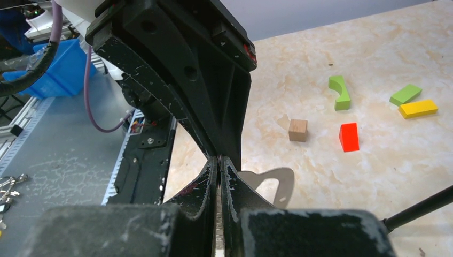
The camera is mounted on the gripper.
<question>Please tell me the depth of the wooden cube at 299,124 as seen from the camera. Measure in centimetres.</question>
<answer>It's about 42.3 centimetres away.</answer>
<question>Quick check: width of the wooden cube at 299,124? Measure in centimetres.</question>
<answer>About 3.2 centimetres.</answer>
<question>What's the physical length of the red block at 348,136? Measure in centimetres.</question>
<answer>Probably 4.9 centimetres.</answer>
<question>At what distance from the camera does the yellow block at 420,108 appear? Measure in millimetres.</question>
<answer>401 millimetres from the camera.</answer>
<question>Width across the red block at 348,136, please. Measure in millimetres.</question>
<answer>Maybe 29 millimetres.</answer>
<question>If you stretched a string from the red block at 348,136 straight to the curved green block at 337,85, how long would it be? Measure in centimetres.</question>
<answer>About 13.2 centimetres.</answer>
